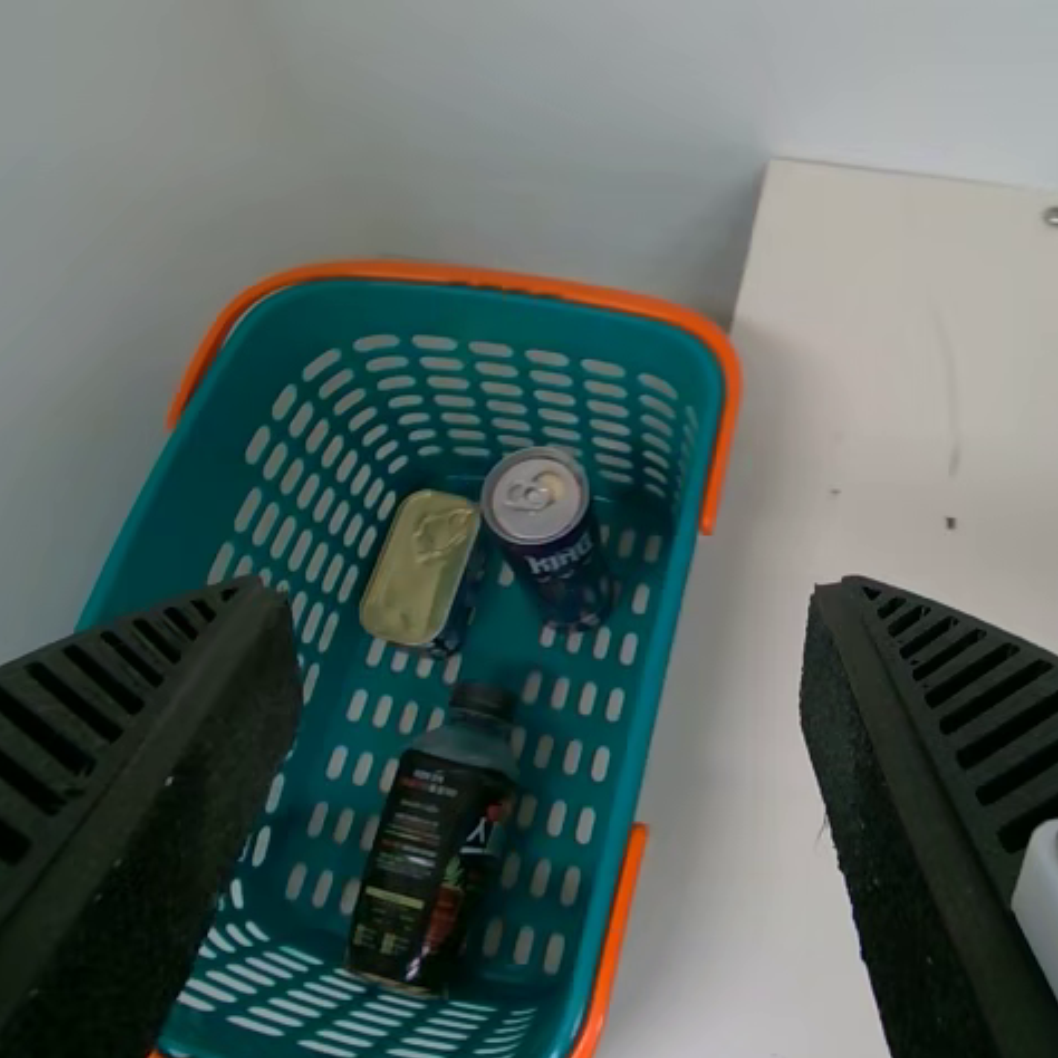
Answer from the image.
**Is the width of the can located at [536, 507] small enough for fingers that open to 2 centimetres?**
Nope

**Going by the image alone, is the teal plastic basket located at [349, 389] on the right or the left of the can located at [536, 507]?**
Left

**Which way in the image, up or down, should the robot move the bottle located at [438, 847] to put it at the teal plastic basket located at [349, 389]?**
Up

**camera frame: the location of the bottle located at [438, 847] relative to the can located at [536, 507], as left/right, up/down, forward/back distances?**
Left by 5.3 centimetres, down by 17.8 centimetres, forward by 1.9 centimetres

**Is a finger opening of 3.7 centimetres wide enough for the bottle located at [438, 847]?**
Nope

